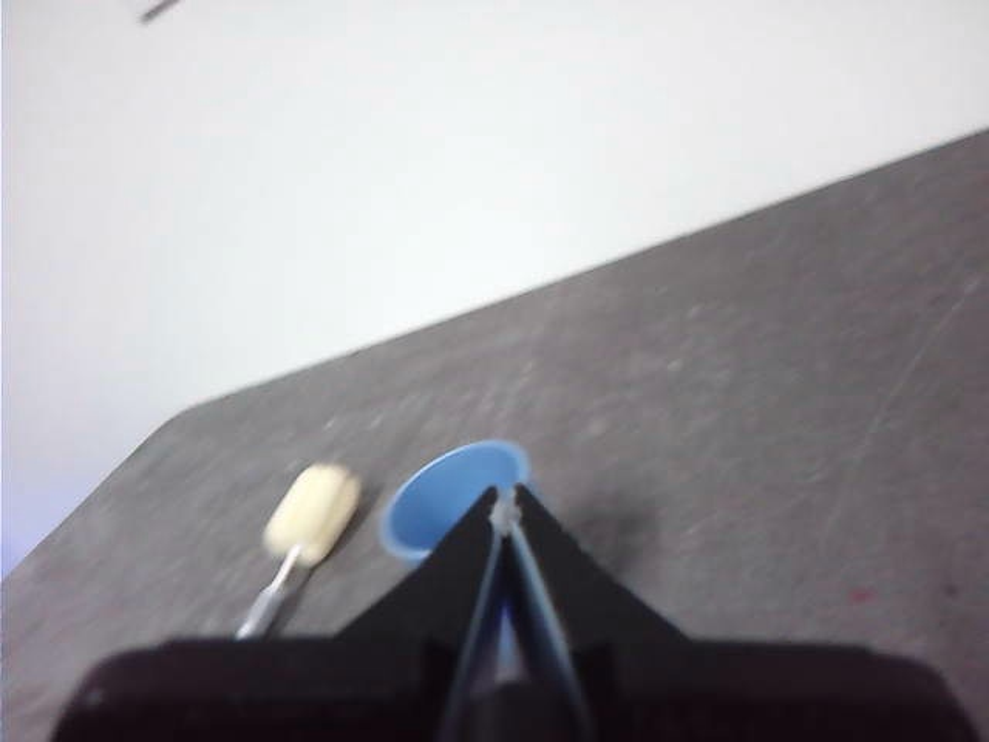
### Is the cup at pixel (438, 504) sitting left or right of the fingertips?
Left.

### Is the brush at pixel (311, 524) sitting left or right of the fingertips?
Left.

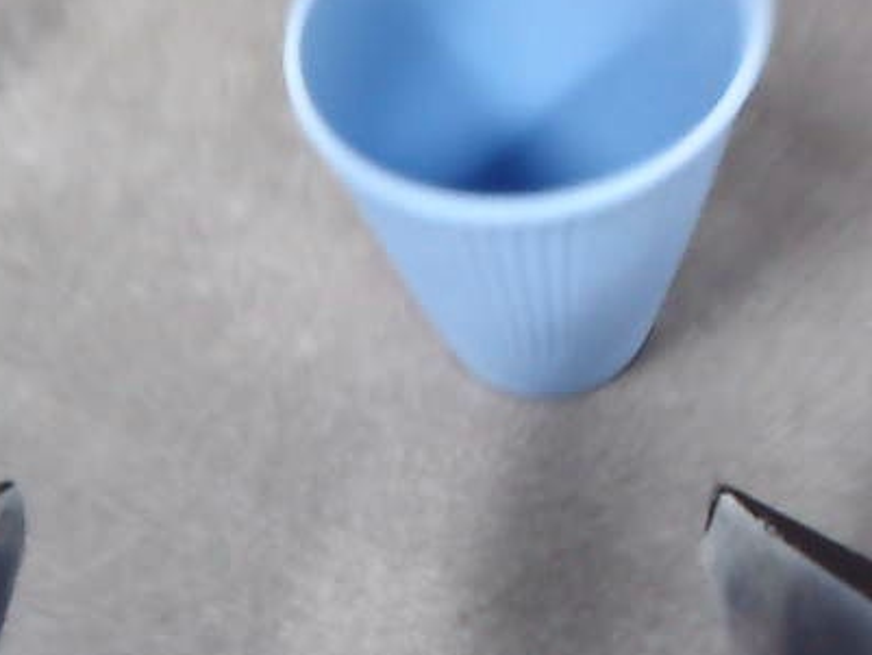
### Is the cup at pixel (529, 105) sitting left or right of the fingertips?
Right.

